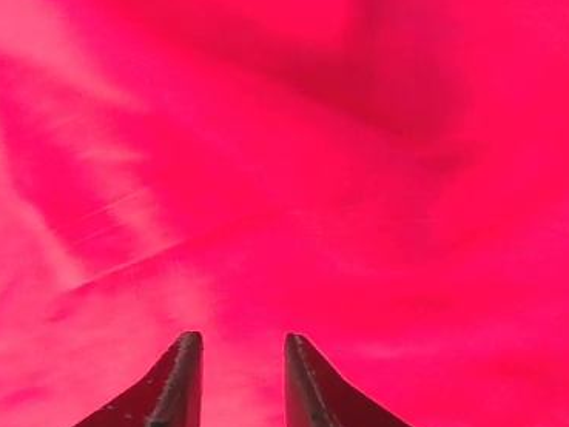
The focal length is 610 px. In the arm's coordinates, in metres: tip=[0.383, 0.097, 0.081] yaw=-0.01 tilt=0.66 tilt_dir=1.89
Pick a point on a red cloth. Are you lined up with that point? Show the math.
Red cloth: at (65, 131)
Spot straight below the gripper: (288, 280)
Offset right in the image ≈ -0.079 m
Offset up in the image ≈ 0.050 m
Image right, in the arm's axes = (cos(yaw), sin(yaw)) = (cos(-0.01), sin(-0.01)) = (1.000, -0.010)
Image up, in the arm's axes = (-sin(yaw), cos(yaw)) = (0.010, 1.000)
Move = offset right × image right + offset up × image up = -0.079 × (1.000, -0.010) + 0.050 × (0.010, 1.000) = (-0.079, 0.051) m
Goal = tip + move = (0.383, 0.097) + (-0.079, 0.051) = (0.304, 0.148) m
Distance to move = √((-0.079)² + 0.051²) = 0.094 m
Lined up (within 0.02 m)? 0.094 ≥ 0.02, so no
